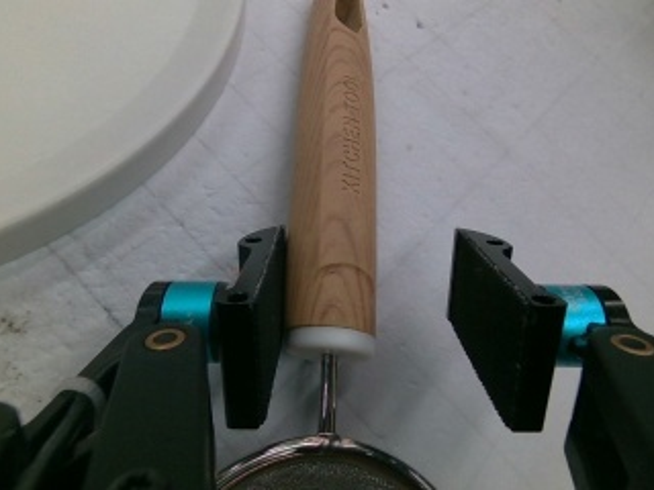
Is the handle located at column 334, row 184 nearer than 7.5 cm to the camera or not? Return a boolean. False
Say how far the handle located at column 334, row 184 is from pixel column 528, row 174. 81 mm
